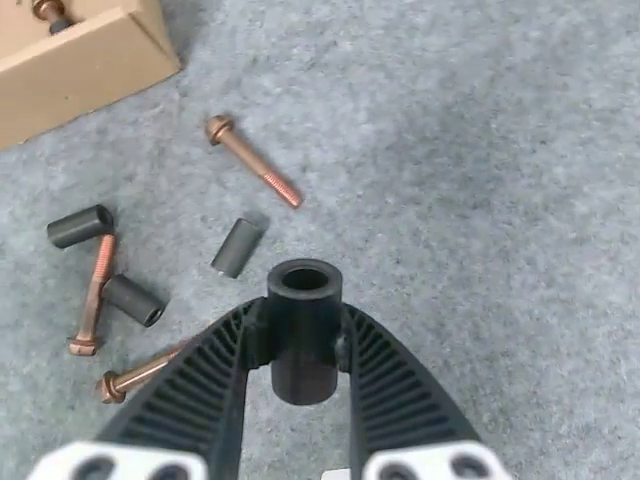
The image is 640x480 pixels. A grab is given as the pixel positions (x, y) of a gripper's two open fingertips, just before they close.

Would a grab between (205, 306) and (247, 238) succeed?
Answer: No

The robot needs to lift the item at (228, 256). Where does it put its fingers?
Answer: [[214, 232], [267, 265]]

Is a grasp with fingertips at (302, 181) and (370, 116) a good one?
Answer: No

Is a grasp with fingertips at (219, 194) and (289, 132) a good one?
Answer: Yes

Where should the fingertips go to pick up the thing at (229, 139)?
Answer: [[237, 183], [277, 148]]

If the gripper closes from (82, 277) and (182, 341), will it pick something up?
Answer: No

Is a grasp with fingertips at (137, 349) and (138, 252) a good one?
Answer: Yes

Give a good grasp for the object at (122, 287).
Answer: [[119, 327], [156, 271]]

